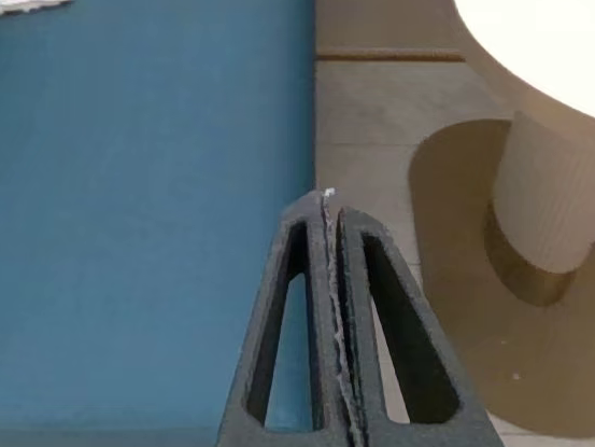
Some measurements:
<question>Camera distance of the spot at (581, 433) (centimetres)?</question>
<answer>Estimated at 106.4 centimetres.</answer>
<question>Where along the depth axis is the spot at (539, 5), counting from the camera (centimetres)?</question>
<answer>Its depth is about 46.1 centimetres.</answer>
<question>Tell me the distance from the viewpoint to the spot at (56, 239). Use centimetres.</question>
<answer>It's about 68.5 centimetres away.</answer>
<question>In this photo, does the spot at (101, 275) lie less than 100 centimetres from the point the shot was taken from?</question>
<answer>yes</answer>
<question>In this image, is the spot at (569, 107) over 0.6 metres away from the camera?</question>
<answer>no</answer>
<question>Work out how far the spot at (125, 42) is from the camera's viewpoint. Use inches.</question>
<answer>I'd estimate 36.6 inches.</answer>
